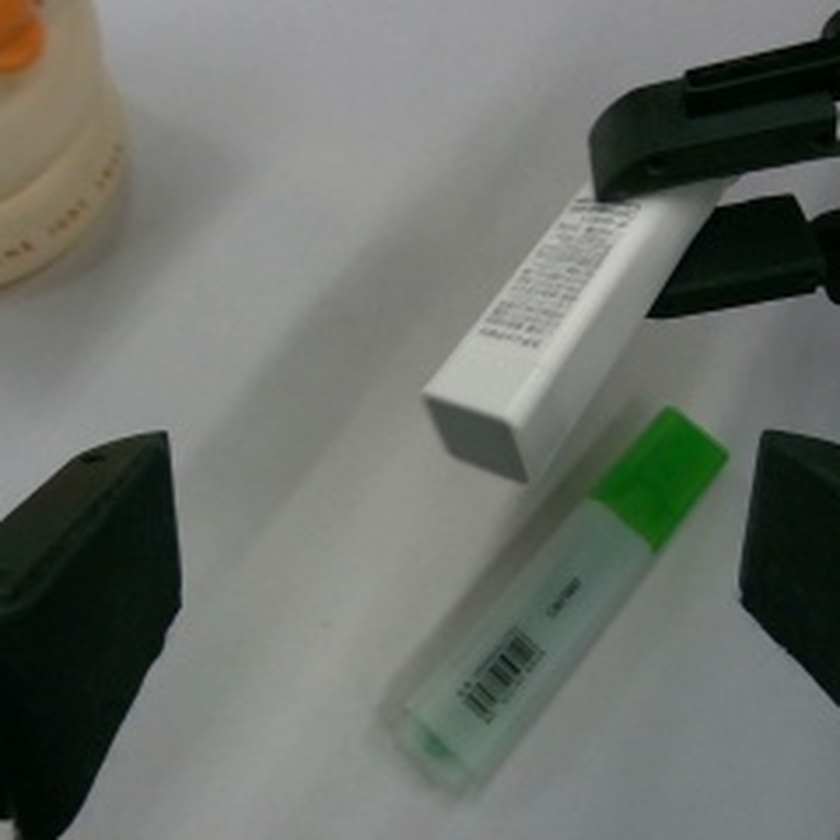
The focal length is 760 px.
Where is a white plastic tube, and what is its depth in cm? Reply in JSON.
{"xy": [470, 708], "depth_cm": 18.2}
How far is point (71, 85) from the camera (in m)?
0.192
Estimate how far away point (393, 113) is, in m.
0.271
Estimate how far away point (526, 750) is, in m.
0.195
